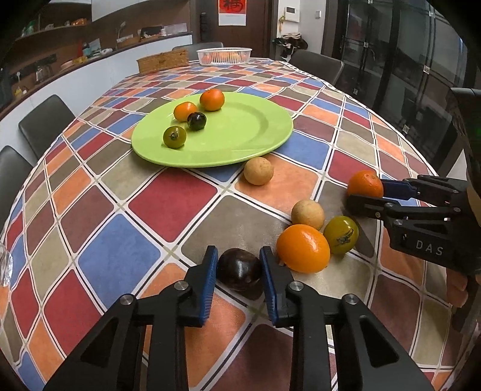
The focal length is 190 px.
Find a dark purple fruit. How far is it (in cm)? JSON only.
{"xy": [239, 271], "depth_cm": 10.5}
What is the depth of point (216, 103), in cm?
25.9
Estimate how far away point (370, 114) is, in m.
0.348
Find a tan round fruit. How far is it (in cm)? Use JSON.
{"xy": [308, 214], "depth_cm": 12.7}
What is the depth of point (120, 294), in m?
0.106
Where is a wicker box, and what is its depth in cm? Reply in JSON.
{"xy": [162, 62], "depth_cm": 64.0}
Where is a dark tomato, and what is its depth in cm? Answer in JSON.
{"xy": [197, 121], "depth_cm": 21.9}
